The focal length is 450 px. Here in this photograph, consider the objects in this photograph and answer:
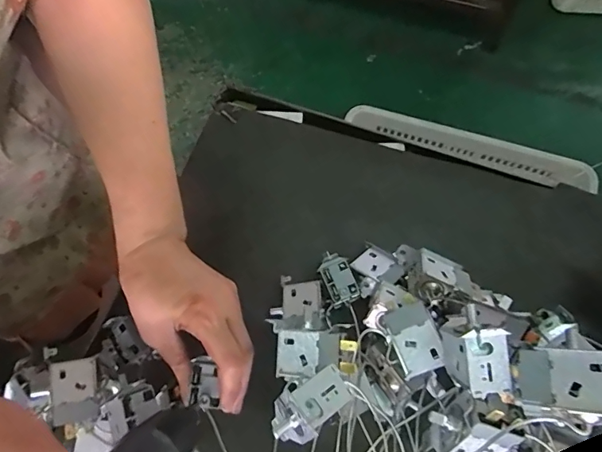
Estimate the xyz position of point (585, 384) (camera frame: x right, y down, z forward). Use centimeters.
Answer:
(14.1, 7.8, 22.4)

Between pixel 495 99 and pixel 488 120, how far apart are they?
71 mm

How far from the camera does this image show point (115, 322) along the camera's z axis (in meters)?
0.353

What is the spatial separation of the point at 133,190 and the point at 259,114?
19.5 centimetres

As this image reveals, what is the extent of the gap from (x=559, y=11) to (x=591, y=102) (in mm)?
318

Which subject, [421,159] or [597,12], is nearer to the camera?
[421,159]

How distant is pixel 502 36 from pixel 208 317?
136.1 centimetres

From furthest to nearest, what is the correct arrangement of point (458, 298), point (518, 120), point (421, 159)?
1. point (518, 120)
2. point (421, 159)
3. point (458, 298)

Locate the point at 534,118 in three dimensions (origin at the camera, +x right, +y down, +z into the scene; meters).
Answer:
(0.674, -0.312, 1.307)

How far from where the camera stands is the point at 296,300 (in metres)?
0.361

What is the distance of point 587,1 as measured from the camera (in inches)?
55.06

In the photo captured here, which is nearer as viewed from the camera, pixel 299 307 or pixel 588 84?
pixel 299 307

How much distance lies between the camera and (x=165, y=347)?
322 millimetres

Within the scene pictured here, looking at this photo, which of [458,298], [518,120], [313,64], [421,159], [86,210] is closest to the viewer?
[458,298]

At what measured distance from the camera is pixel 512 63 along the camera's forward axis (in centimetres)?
135.4

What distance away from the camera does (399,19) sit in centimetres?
138.0

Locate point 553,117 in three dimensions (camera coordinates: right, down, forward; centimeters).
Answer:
(72.6, -31.3, 130.2)

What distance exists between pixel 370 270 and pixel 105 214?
0.355m

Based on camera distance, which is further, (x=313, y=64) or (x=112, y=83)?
(x=313, y=64)

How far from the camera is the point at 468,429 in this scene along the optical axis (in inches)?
10.32

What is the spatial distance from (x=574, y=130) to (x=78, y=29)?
4.461 feet

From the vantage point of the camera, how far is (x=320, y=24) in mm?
1403

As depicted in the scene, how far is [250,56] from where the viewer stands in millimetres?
1487
